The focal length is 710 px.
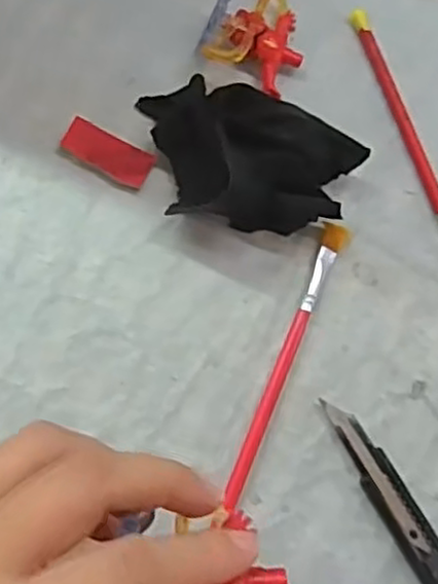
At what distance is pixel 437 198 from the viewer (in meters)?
0.348

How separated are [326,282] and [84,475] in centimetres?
16.9

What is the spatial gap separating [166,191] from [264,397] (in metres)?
0.102

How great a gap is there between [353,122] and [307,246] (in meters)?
0.068

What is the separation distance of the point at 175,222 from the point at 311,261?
0.210 ft

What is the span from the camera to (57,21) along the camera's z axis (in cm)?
34.1

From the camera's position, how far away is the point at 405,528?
1.024 feet

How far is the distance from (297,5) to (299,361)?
17.9 centimetres

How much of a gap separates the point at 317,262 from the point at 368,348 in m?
0.043

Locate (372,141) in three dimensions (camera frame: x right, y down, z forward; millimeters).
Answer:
(73, -74, 351)

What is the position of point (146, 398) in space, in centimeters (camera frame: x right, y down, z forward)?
(-3.2, 4.5, 31.2)

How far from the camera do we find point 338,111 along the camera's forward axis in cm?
35.2

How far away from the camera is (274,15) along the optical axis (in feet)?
1.146

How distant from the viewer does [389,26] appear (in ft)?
1.192

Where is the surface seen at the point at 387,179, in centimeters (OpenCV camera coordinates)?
(7.9, -5.5, 34.9)

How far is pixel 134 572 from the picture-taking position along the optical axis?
190 millimetres

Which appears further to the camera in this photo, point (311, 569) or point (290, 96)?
point (290, 96)

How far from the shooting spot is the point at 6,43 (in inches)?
13.10

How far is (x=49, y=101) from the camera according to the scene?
334 millimetres

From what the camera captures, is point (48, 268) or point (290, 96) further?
point (290, 96)
